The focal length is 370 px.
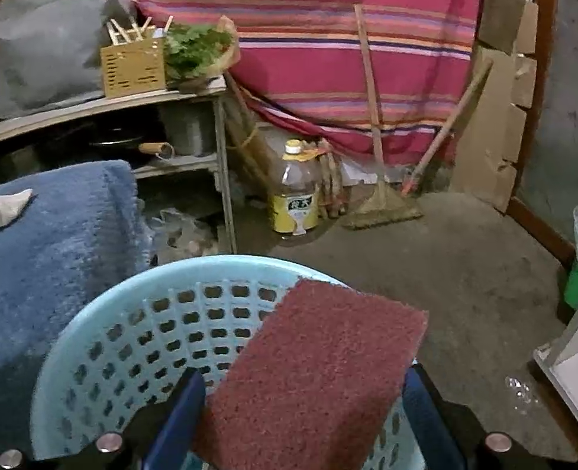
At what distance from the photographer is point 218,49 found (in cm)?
91.8

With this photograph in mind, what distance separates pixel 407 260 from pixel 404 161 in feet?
1.583

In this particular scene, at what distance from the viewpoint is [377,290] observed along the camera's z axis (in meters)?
1.026

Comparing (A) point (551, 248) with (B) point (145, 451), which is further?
(A) point (551, 248)

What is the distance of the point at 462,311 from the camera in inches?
37.25

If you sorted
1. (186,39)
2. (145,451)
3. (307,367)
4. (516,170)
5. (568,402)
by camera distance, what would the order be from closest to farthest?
1. (145,451)
2. (307,367)
3. (568,402)
4. (186,39)
5. (516,170)

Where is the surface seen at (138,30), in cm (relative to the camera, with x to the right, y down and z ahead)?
(-36.1, -50.0, 72.6)

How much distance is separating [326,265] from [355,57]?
75.5 cm

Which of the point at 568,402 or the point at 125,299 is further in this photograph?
the point at 568,402

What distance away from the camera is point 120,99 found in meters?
0.738

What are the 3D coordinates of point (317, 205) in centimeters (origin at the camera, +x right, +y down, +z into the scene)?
(9.2, -9.6, 118.6)

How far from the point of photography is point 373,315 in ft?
0.421

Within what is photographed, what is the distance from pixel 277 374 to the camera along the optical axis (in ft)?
0.368

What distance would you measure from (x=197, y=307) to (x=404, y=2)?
1.325 metres

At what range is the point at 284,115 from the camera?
4.109ft

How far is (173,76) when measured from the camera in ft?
2.724

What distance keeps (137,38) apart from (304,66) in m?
0.625

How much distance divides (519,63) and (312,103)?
87.8 centimetres

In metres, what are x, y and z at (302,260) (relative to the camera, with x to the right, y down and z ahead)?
(0.042, 0.078, 1.135)

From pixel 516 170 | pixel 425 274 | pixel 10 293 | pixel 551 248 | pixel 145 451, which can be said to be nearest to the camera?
pixel 145 451

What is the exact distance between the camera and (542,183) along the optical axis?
1187 millimetres

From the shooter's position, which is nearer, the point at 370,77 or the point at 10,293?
the point at 10,293

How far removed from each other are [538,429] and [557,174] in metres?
0.964
